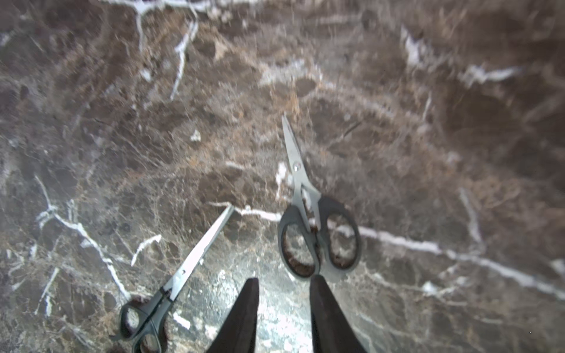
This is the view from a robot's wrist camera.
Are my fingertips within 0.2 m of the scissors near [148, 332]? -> yes
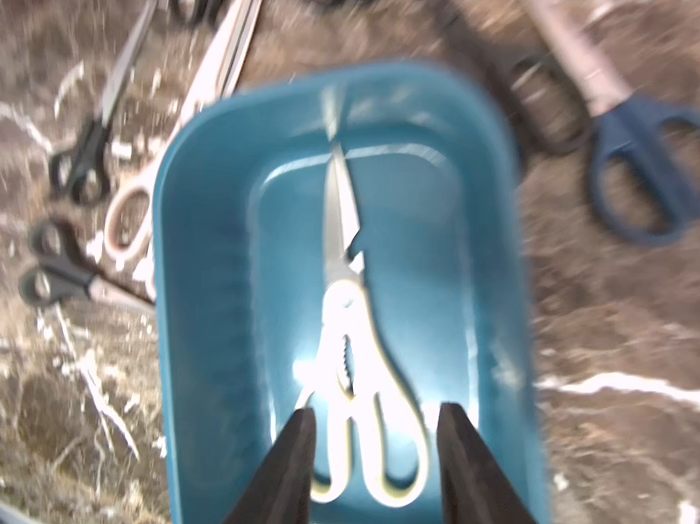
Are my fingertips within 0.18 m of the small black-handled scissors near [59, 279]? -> no
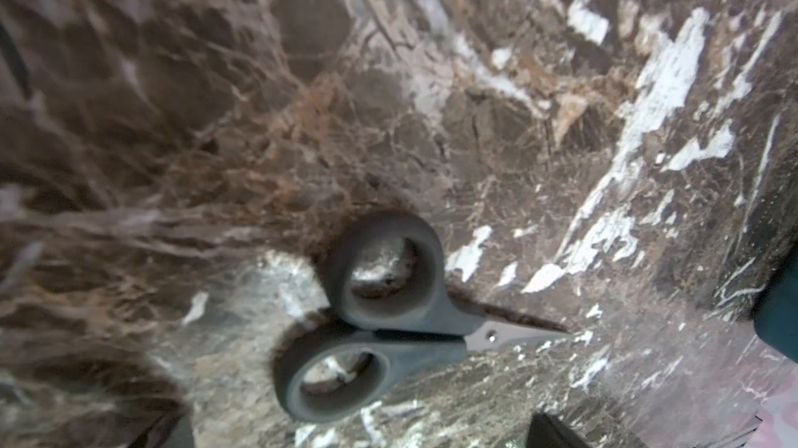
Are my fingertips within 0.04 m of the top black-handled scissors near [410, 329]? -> yes
